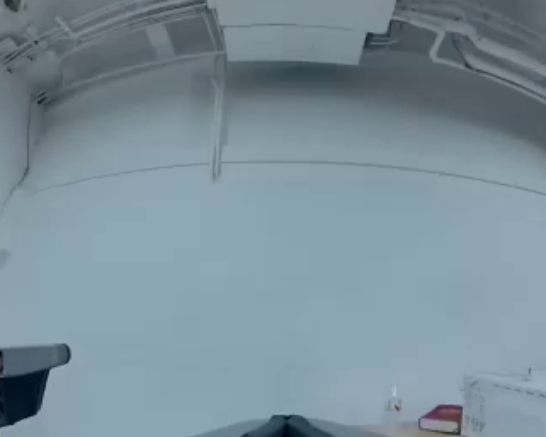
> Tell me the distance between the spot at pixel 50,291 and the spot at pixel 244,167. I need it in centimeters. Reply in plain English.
In the real scene, the spot at pixel 50,291 and the spot at pixel 244,167 are separated by 149.5 centimeters, point to point.
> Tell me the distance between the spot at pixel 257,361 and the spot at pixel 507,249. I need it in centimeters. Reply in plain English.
In the real scene, the spot at pixel 257,361 and the spot at pixel 507,249 are separated by 166.2 centimeters, point to point.
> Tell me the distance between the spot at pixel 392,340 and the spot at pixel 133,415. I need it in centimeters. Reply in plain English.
In the real scene, the spot at pixel 392,340 and the spot at pixel 133,415 are separated by 144.6 centimeters, point to point.
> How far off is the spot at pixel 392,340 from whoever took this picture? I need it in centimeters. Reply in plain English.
In camera coordinates, the spot at pixel 392,340 has a depth of 109.8 centimeters.
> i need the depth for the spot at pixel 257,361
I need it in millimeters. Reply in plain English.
The spot at pixel 257,361 lies at roughly 1105 millimeters from the camera.
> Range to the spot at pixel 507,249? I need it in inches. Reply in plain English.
From the viewpoint of this photo, the spot at pixel 507,249 is 49.7 inches away.
